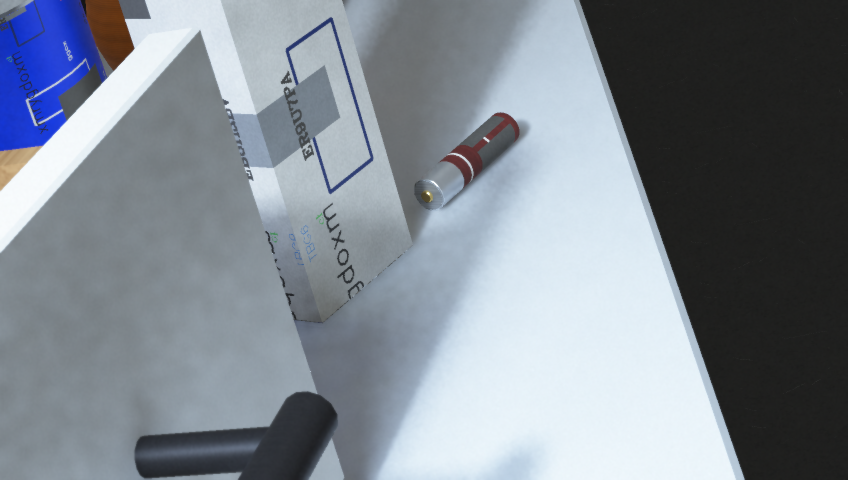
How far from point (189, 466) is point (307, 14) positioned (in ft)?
0.66

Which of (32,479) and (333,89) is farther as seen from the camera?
(333,89)

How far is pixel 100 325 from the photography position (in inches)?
15.25

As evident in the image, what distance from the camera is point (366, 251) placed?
1.940 ft

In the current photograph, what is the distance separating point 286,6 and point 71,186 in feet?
0.61

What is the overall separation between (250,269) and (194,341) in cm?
3.1

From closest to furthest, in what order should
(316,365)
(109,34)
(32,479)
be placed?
(32,479) < (316,365) < (109,34)

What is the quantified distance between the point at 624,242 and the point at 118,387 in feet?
0.71

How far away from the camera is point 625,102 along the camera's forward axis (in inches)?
109.41

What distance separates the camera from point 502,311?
560 millimetres

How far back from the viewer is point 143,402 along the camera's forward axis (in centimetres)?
39.9

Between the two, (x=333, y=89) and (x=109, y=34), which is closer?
(x=333, y=89)

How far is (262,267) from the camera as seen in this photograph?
1.488 feet

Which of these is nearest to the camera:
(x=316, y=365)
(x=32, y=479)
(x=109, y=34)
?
(x=32, y=479)

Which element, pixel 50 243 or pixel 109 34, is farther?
pixel 109 34

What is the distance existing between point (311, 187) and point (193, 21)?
0.06 meters

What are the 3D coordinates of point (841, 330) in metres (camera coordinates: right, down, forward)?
(0.413, 0.090, 2.131)

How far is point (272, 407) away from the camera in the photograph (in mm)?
451

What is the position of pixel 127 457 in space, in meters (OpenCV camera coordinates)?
(-0.054, 0.040, 0.392)

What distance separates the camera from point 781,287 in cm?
224.0

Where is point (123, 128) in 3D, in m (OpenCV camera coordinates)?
(-0.056, -0.021, 0.403)

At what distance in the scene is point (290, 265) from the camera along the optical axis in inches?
22.61

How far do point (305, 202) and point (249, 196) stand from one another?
0.391 feet
